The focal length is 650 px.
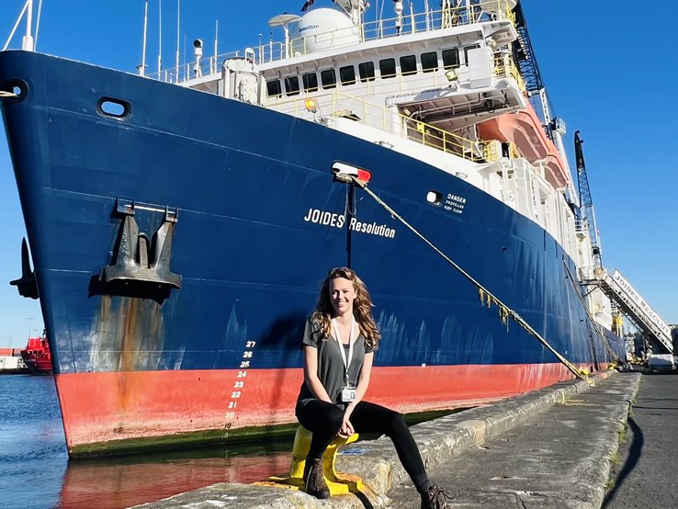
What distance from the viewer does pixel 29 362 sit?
249 feet

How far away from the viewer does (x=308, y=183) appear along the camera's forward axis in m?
9.66

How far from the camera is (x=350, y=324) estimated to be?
3321mm

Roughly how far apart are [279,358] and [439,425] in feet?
13.2

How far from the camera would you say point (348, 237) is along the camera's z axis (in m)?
10.2

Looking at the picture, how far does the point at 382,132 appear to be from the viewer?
39.2 feet

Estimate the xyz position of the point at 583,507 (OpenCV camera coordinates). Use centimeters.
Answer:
(128, 131, 357)

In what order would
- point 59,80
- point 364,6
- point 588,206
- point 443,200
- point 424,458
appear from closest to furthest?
1. point 424,458
2. point 59,80
3. point 443,200
4. point 364,6
5. point 588,206

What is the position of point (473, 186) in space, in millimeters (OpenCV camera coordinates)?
(2567, -1307, 12436)

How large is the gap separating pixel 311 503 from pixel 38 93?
659cm

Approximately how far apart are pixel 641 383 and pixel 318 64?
1568 cm

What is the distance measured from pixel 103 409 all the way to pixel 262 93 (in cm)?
524

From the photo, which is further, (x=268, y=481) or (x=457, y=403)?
(x=457, y=403)

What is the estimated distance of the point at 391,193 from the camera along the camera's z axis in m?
10.8

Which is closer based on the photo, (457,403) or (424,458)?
(424,458)

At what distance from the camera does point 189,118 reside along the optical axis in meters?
8.55

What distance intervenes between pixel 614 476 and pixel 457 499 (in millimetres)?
2002

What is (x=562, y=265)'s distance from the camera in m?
20.4

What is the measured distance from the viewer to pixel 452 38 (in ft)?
49.1

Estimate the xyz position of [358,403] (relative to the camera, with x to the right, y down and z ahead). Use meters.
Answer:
(0.09, 0.72, 3.26)

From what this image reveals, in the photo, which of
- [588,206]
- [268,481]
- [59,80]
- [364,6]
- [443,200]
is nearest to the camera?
[268,481]

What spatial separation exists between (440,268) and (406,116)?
3911 millimetres

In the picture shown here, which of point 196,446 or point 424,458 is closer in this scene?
point 424,458
